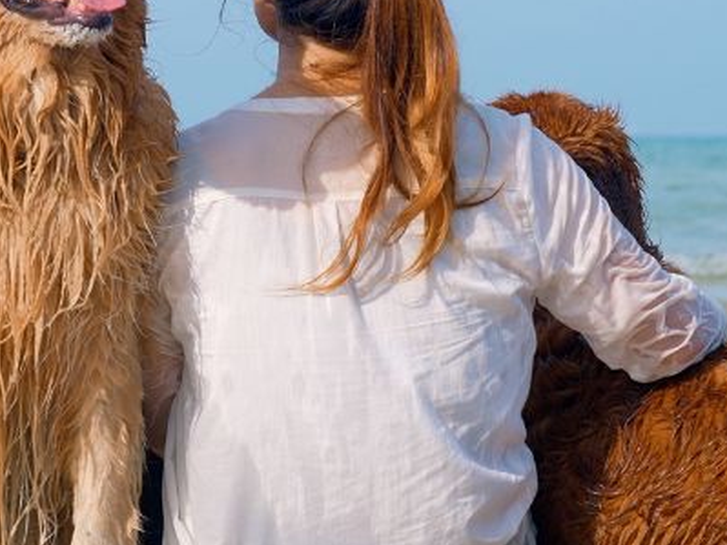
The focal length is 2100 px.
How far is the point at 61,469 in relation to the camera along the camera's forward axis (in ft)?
13.9

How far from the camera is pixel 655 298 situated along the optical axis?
14.1 ft

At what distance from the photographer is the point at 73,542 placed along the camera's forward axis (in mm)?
4186

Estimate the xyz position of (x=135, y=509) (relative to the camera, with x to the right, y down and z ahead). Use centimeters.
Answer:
(-45, 47, 419)

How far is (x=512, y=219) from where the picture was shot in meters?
4.19

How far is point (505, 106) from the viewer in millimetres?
5242

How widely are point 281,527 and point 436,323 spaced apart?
1.64ft

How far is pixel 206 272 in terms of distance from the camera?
4170 mm

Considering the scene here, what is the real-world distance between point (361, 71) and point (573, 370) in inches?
36.0

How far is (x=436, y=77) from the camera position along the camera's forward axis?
4.05 m

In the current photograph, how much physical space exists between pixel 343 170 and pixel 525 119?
42cm

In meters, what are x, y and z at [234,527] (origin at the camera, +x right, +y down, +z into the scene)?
(-0.25, 0.50, 4.13)

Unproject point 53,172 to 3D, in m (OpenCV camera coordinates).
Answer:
(-0.61, -0.20, 4.09)

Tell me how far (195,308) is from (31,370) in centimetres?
35

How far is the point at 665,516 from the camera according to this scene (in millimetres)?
4282

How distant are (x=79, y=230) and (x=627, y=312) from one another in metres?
1.13

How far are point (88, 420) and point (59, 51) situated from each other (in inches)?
28.6

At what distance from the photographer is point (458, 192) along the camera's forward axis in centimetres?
415
